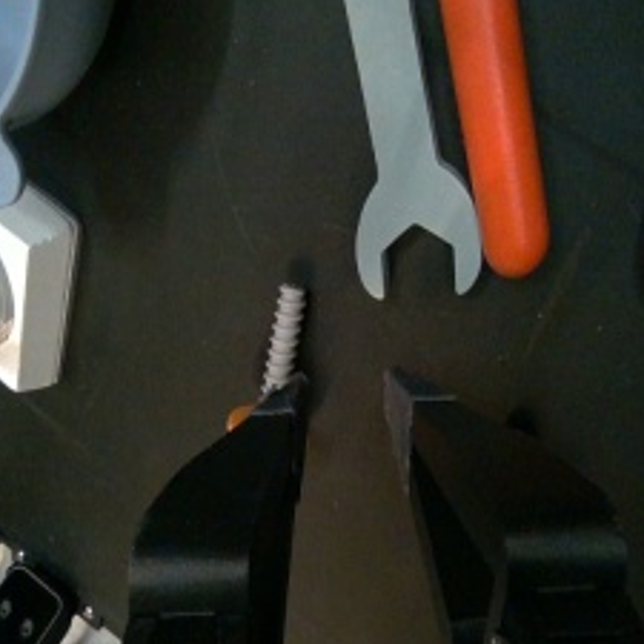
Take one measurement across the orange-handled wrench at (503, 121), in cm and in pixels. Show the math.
Physical size: about 2.1 cm
Edges: (460, 128), (531, 118)
Apparent size = sqrt((531 - 460)^2 + (128 - 118)^2) = 72 px
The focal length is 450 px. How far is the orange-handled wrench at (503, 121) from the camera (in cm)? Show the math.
Distance from the camera = focal length * physical size / apparent size = 450 * 2.1 / 72 = 13.1 cm
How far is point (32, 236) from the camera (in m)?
0.210
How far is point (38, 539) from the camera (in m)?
0.331
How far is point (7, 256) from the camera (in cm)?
21.1
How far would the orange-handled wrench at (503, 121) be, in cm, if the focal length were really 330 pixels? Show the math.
Distance from the camera = focal length * physical size / apparent size = 330 * 2.1 / 72 = 9.6 cm
